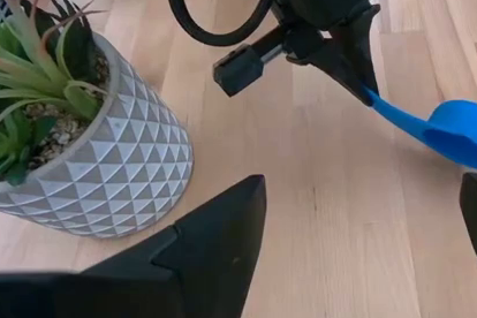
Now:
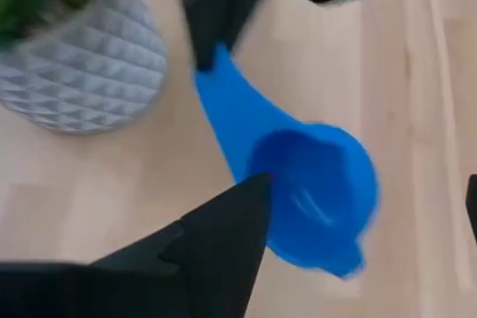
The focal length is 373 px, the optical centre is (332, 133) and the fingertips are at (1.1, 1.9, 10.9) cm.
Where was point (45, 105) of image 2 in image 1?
[74, 220]
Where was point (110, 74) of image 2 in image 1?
[130, 178]
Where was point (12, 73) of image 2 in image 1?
[31, 199]
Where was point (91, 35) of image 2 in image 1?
[101, 147]
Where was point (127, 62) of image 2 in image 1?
[146, 163]
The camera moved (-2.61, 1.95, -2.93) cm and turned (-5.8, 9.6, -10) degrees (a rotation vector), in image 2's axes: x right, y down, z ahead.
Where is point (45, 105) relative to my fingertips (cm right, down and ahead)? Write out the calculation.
Same point in image 1: (74, 220)
Lens distortion: small
Corrected for the turn = (74, 220) rotated by (5.8, -9.6, 10) degrees = (-37, 133)
Parallax in x = -37 − 45 = -82 px
Pixels from centre = -37 − 332 = -369 px
Depth = (focal length × move right − pixels from centre × move ahead) ÷ parallax = (373 × (-2.61) − (-369) × (-2.93)) ÷ (-82) = (-973.53 − 1081.17) ÷ (-82) = -2054.7 ÷ (-82) = 25.1 cm
Right of the camera ≈ -19.6 cm
Down from the camera ≈ -1.9 cm
From the fingertips = (right, down, depth) − fingertips = (-19.6, -1.9, 25.1) − (1.1, 1.9, 10.9) = (-20.7, -3.8, 14.2) cm
Between the fingers? no
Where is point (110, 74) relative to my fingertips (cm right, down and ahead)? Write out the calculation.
Same point in image 1: (130, 178)
Lens distortion: small
Corrected for the turn = (130, 178) rotated by (5.8, -9.6, 10) degrees = (39, 98)
Parallax in x = 39 − 110 = -71 px
Pixels from centre = 39 − 332 = -293 px
Depth = (focal length × move right − pixels from centre × move ahead) ÷ parallax = (373 × (-2.61) − (-293) × (-2.93)) ÷ (-71) = (-973.53 − 858.49) ÷ (-71) = -1832.02 ÷ (-71) = 25.8 cm
Right of the camera = (x − centre x) × depth ÷ focal length = (110 − 332) × 25.8 ÷ 373 = -15.4 cm
Down from the camera = (y − centre y) × depth ÷ focal length = (74 − 133) × 25.8 ÷ 373 = -4.1 cm
From the fingertips = (right, down, depth) − fingertips = (-15.4, -4.1, 25.8) − (1.1, 1.9, 10.9) = (-16.5, -6.0, 14.9) cm
Between the fingers? no
